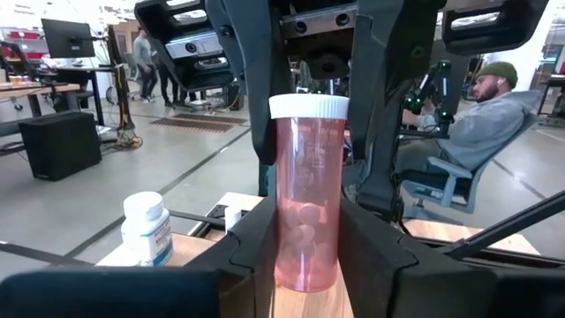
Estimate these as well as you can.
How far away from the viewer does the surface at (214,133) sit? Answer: Around 4.60 m.
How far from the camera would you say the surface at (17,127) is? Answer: Around 2.89 m.
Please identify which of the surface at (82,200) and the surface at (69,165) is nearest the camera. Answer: The surface at (82,200).
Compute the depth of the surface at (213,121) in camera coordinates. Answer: Around 5.28 m.
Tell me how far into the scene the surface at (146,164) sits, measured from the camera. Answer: Around 3.34 m.
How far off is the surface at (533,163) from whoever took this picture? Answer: Around 3.62 m.
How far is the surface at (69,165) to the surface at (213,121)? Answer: Around 2.60 m.
